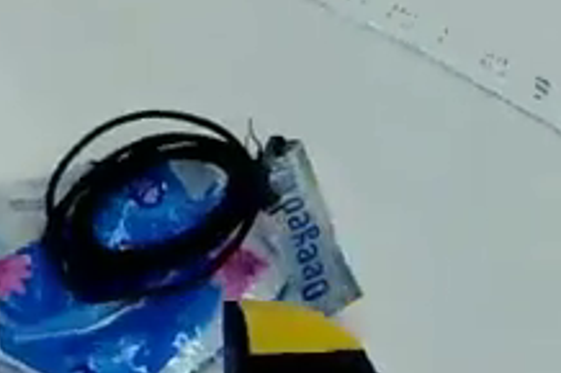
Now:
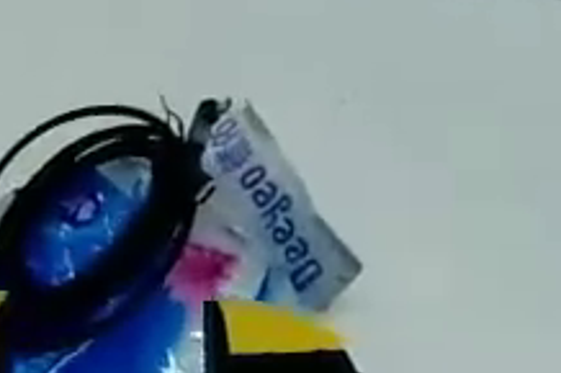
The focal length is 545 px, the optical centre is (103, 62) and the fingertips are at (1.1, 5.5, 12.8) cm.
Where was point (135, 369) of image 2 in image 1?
[166, 333]
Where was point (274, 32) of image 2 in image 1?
[328, 91]
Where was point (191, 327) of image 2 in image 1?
[220, 310]
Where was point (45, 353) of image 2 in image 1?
[106, 303]
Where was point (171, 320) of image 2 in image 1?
[205, 301]
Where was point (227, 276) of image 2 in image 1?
[257, 277]
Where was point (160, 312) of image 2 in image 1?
[199, 293]
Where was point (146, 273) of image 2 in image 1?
[200, 259]
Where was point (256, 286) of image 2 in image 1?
[276, 290]
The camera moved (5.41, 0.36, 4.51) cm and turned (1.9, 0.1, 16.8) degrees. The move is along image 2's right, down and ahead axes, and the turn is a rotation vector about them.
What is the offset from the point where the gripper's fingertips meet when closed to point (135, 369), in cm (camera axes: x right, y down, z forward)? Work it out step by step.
Same point in image 1: (166, 333)
Lens distortion: too large to triangulate
Depth by eye ~ 17.9 cm
Right of the camera ~ 1.2 cm
Down from the camera ~ 11.4 cm
From the fingertips = (right, down, depth) - fingertips = (1.2, 11.4, 17.9) - (1.1, 5.5, 12.8) = (0.1, 5.9, 5.1) cm
Is that point where the fingertips would close? no
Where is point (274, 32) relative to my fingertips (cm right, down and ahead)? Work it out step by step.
Same point in image 1: (328, 91)
Lens distortion: too large to triangulate
Depth by eye ~ 29.6 cm
Right of the camera ~ 9.6 cm
Down from the camera ~ -1.7 cm
From the fingertips = (right, down, depth) - fingertips = (9.6, -1.7, 29.6) - (1.1, 5.5, 12.8) = (8.5, -7.2, 16.8) cm
Is that point where the fingertips would close? no
